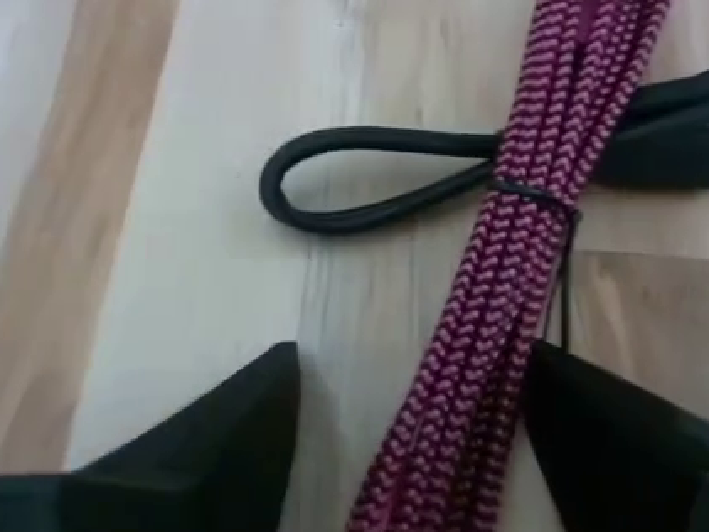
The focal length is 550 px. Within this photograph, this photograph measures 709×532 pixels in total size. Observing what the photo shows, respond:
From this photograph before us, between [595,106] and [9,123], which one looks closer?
[595,106]

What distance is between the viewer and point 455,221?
0.107 meters

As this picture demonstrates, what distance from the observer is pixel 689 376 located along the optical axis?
96mm

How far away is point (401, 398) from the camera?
0.320ft

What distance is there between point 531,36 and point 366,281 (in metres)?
0.053

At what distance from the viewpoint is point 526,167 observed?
9.1 cm

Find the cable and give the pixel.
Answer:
(522,251)

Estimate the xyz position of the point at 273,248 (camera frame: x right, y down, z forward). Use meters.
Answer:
(-0.016, -0.003, 0.107)

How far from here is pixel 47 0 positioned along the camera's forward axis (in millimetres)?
135

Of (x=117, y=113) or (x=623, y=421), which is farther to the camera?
(x=117, y=113)

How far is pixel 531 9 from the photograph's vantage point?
0.122 m

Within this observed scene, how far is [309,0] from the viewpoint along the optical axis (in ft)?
0.407

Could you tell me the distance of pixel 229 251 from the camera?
0.353ft

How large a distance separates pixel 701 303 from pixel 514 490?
49 millimetres

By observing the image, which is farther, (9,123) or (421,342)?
(9,123)

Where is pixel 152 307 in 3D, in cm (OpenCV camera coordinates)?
(-3.9, 0.8, 10.5)

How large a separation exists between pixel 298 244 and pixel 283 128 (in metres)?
0.027

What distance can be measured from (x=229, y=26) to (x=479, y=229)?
7.6cm
